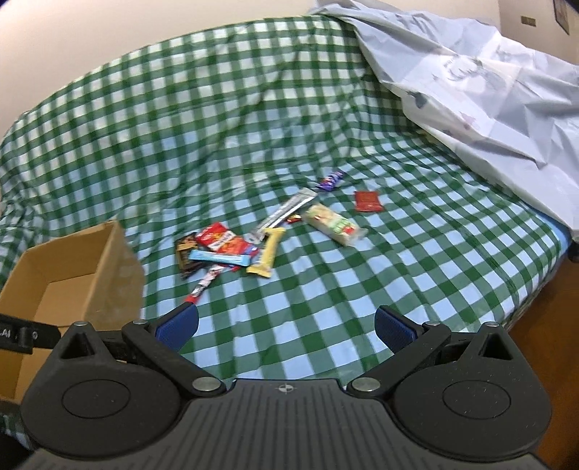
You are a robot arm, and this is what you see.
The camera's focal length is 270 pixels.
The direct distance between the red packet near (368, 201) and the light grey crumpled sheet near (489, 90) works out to 0.592 meters.
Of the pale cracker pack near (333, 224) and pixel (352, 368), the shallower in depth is pixel (352, 368).
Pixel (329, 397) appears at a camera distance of 0.053 meters.
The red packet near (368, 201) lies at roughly 0.551 meters from the camera.
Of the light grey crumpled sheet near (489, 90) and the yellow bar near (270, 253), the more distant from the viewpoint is the light grey crumpled sheet.
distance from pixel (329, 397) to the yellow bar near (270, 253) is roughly 0.397 meters
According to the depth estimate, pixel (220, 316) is 0.386 meters from the camera.
